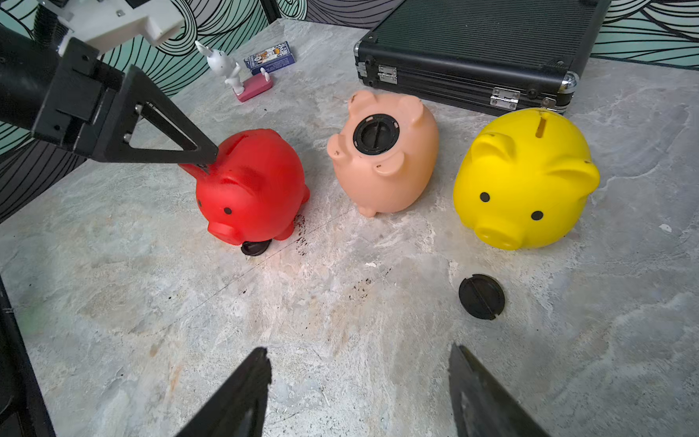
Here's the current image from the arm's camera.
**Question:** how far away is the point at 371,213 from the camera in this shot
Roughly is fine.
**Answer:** 29 cm

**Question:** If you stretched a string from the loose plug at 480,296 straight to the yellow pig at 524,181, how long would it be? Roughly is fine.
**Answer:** 10 cm

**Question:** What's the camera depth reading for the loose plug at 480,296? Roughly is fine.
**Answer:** 24 cm

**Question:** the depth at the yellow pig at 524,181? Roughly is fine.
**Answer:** 19 cm

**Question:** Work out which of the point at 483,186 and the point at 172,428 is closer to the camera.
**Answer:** the point at 483,186

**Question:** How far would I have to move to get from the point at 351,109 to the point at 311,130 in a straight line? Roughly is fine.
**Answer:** 17 cm

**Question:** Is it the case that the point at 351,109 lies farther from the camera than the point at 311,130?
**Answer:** no

